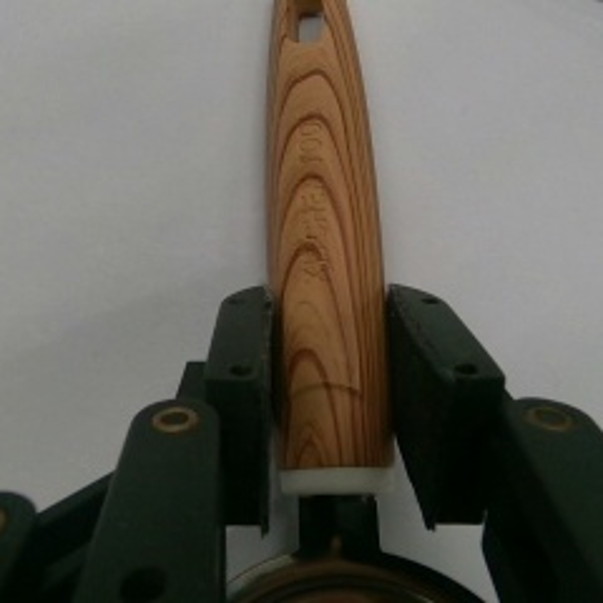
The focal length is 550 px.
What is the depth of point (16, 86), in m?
0.127
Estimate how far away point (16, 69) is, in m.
0.128
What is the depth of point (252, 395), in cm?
7.1
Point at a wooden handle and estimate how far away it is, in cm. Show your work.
Position in the image: (325, 252)
Endpoints: (270, 246), (380, 240)
Span in the image = sqrt((380 - 270)^2 + (246 - 240)^2) = 110 px
Real span: about 1.9 cm
Distance from the camera = focal length * real span / span in the image = 550 * 1.9 / 110 = 9.5 cm
